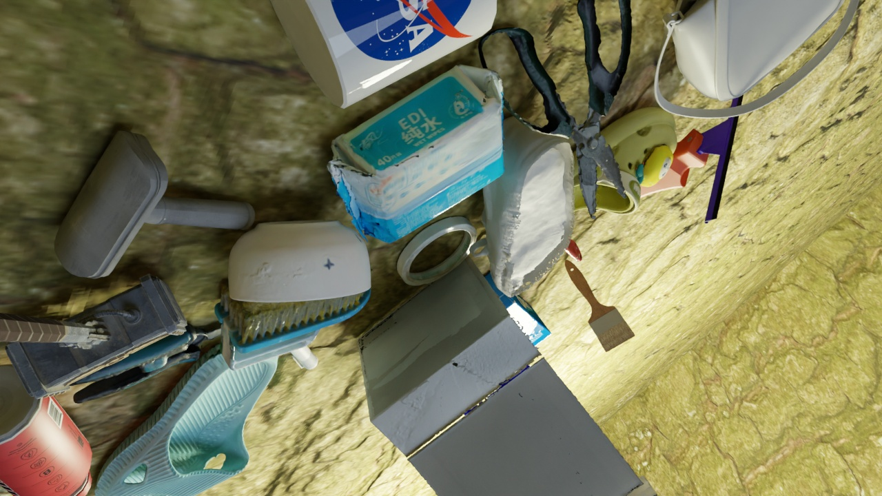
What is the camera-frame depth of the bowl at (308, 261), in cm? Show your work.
Edge pixels: (228, 264), (369, 258)
Actual size parallel to the image plane ≈ 10.5 cm
Apparent size = √((369 - 228)² + (264 - 258)²) = 141 px
Focal length ≈ 630 px
Depth = focal length × actual size / apparent size = 630 × 10.5 / 141 = 46.9 cm
